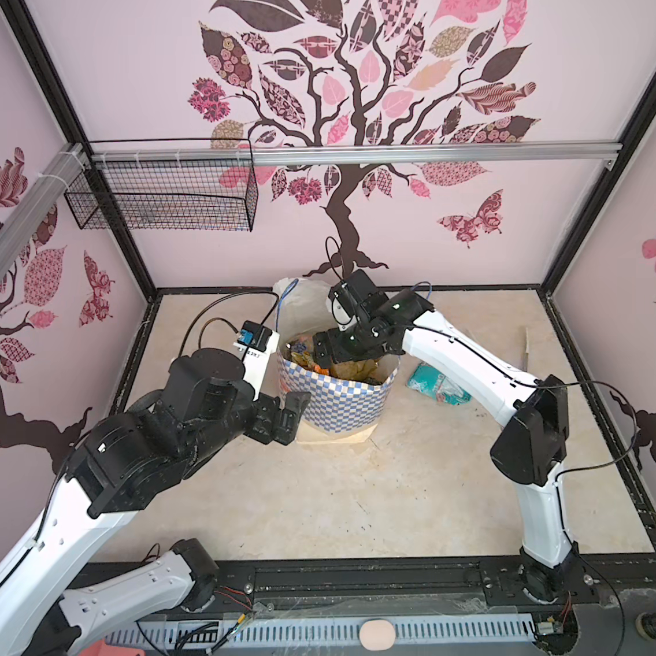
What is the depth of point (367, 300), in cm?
66.4
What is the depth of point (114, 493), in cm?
36.7
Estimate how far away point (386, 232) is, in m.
1.15
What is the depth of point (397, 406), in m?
0.99
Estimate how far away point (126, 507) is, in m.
0.39
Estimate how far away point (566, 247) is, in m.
1.14
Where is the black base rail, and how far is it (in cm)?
(593, 613), 74.0 cm
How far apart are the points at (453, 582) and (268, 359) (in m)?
0.58
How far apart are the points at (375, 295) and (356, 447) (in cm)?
41.2
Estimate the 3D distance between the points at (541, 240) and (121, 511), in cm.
118.9
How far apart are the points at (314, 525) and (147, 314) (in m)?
0.80
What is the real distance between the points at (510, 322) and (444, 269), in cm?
23.9
